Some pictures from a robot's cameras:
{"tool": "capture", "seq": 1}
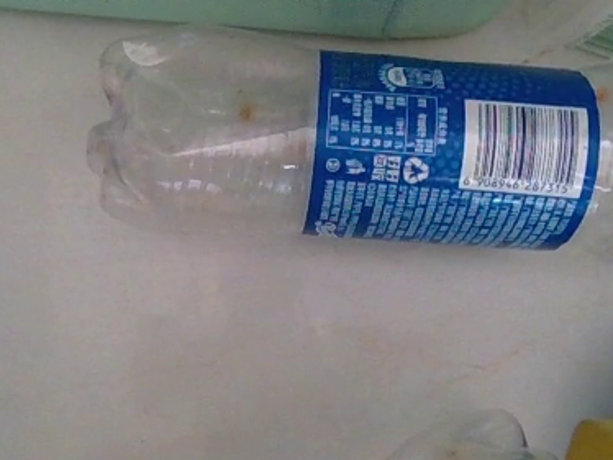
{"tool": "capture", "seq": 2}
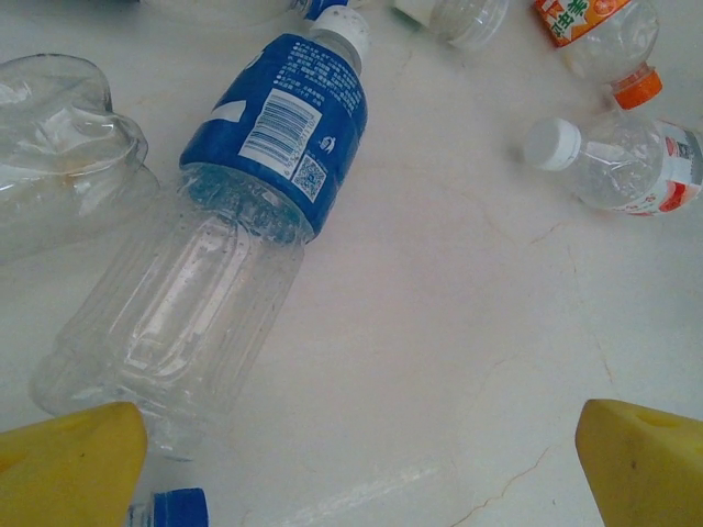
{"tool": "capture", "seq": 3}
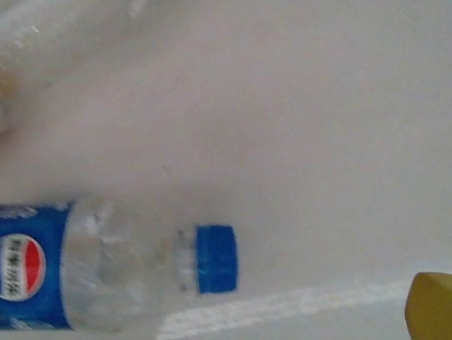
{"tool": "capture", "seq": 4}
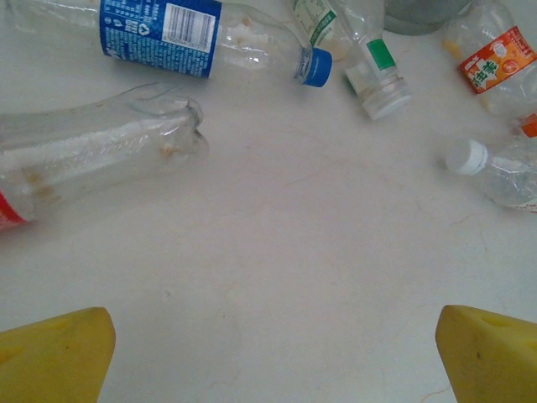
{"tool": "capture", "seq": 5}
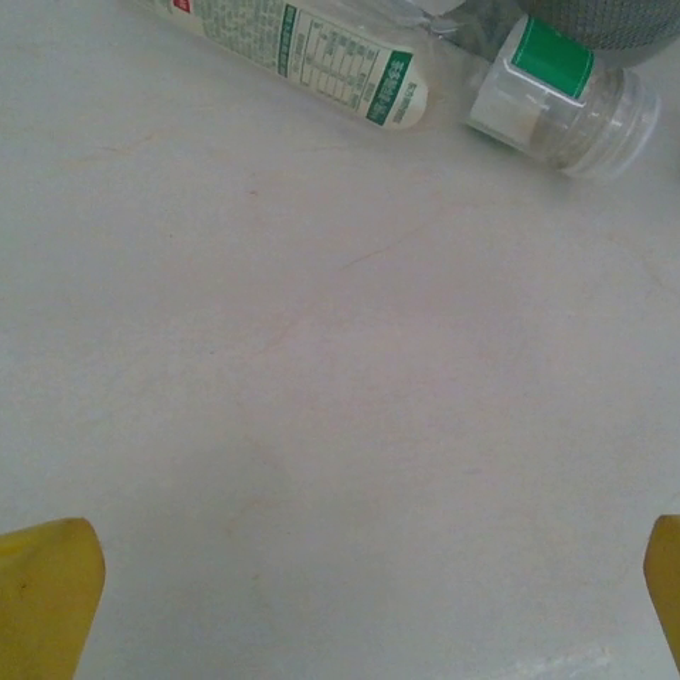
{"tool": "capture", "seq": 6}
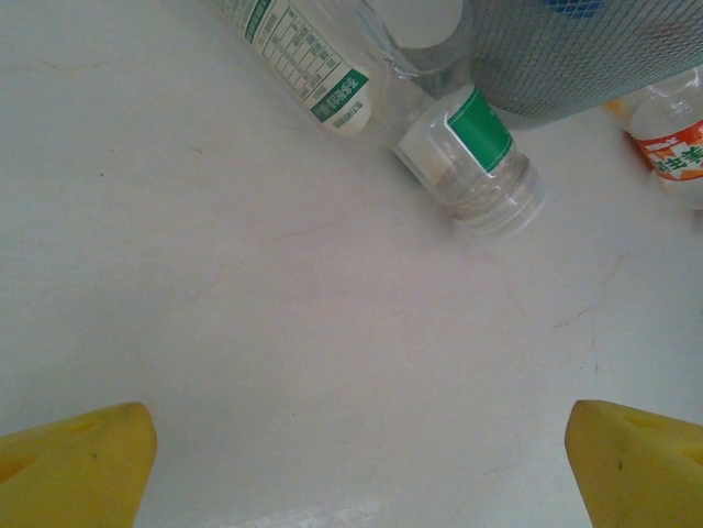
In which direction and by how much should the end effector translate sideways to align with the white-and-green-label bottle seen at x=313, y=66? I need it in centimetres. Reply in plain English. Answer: Best guess: 1.5 cm to the left.
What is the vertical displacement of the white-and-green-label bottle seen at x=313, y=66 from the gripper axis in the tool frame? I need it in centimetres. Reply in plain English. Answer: That's 6.9 cm up, gripper frame.
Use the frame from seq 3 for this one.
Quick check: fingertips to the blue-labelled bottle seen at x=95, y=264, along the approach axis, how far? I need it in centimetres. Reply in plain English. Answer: The blue-labelled bottle seen at x=95, y=264: 6.9 cm.
